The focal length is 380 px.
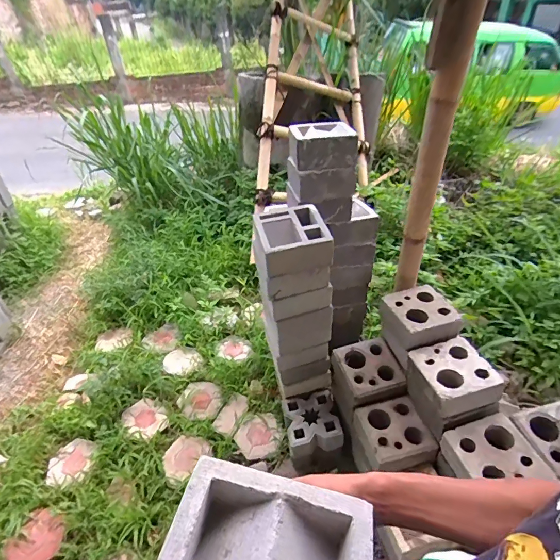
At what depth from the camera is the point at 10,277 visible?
2236 millimetres

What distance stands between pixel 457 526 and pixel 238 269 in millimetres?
1990

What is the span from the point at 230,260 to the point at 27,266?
1.259 meters

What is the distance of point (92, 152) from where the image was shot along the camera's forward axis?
2.377 meters

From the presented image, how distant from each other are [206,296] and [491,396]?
59.15 inches

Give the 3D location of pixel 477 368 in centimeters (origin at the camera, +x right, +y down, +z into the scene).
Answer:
(59.7, 26.9, 113.6)

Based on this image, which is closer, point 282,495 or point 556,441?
point 282,495

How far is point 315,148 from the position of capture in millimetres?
1188

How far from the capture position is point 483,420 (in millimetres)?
1107

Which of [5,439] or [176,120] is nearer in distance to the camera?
[5,439]

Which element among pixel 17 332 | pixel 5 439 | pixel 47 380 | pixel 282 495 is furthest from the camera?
pixel 17 332

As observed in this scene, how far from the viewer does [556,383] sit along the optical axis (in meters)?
1.666

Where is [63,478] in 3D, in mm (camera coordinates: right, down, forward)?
(-841, 769, 1455)

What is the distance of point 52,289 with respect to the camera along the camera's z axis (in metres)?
2.310

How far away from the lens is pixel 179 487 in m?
1.426

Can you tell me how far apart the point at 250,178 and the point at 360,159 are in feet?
2.419

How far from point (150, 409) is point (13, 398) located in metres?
0.695

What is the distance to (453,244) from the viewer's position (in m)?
2.243

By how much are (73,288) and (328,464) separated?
1819mm

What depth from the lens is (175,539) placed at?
14.43 inches

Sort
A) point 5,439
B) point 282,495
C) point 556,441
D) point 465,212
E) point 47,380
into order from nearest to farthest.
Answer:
point 282,495 → point 556,441 → point 5,439 → point 47,380 → point 465,212

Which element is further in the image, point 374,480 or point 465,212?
point 465,212

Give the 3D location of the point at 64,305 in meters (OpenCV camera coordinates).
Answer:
(-1.244, 0.147, 2.165)
